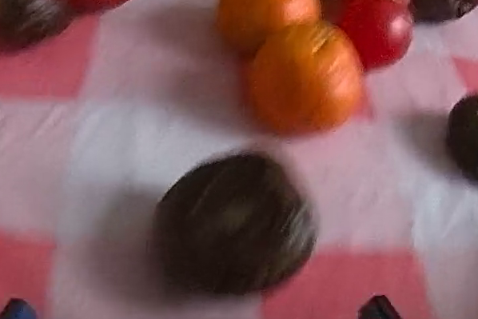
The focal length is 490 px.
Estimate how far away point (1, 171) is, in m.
0.149
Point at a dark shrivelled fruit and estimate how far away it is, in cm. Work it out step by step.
Pixel: (235, 227)
Endpoints: (158, 257), (305, 198)
Size in pixels = √((305 - 158)² + (257 - 198)²) = 158 px
Physical size ≈ 4.1 cm
Depth = focal length · physical size / size in pixels = 490 · 4.1 / 158 = 12.7 cm
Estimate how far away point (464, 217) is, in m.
0.160
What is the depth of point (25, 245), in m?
0.135
